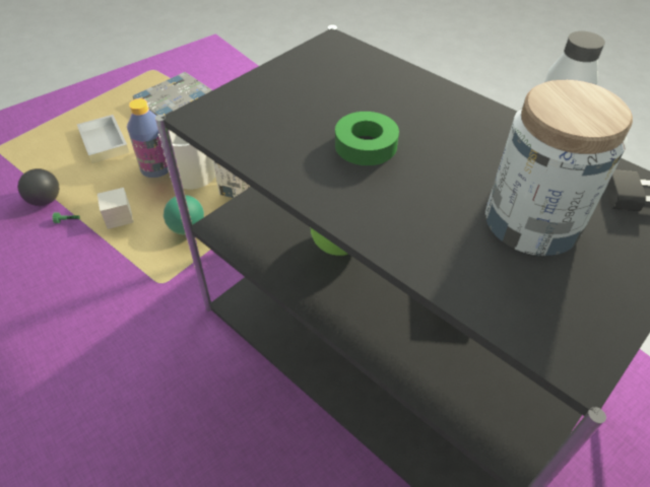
Depth reading at the bottle at <146, 140>? (Unit: metres) Just the number.
=> 0.992
Quick one: depth of the surface at <136, 407>? (Unit: metres) Just the number.
=> 0.748
Distance of the tray at <103, 138> from the lens? (Unit: metres) Just the number.
=> 1.130
quick q: the ball at <175, 216> farther from cam than the surface at <545, 328>? Yes or no?
=> yes
From the camera, how far is the surface at <328, 368>? (Unit: metres) Just the number.
=> 0.777
What depth does the camera see the surface at <606, 170> at? (Unit: metres) Just the number.
=> 0.400
